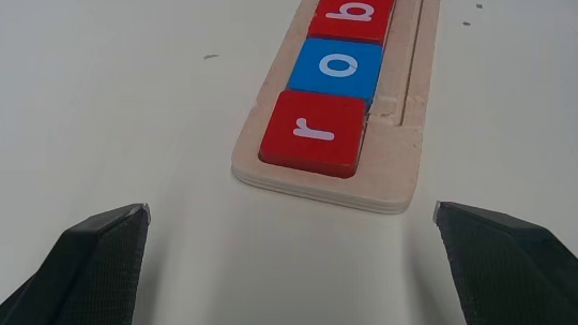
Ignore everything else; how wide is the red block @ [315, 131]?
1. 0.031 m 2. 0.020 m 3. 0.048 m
1

